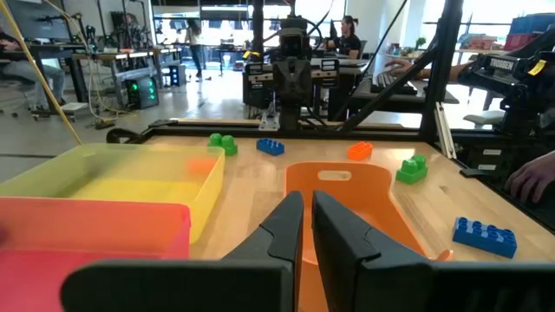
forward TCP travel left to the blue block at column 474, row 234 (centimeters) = 20
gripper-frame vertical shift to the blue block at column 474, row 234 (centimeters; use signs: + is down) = 15
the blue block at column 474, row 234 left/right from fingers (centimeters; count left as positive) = -23
